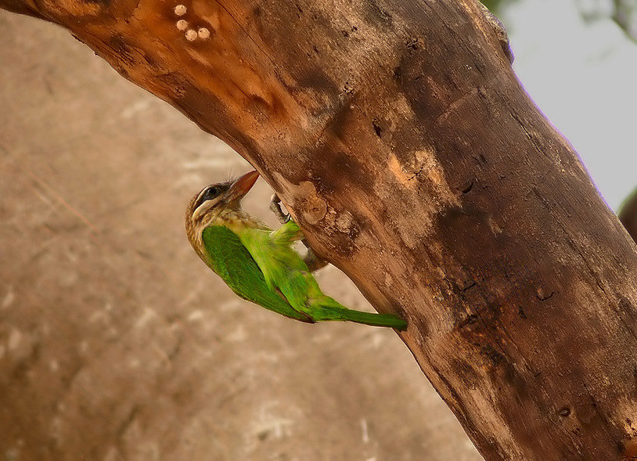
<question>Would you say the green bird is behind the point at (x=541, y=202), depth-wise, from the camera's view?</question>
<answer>Yes.</answer>
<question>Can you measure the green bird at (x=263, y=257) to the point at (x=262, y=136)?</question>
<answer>Just about 86 mm.</answer>
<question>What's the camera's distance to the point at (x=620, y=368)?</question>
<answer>Approximately 399 mm.</answer>
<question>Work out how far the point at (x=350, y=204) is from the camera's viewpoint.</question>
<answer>Around 434 mm.</answer>
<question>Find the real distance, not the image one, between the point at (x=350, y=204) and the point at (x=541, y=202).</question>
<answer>Somewhere around 94 mm.</answer>
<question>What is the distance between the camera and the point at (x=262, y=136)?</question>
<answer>Depth: 443 mm.</answer>
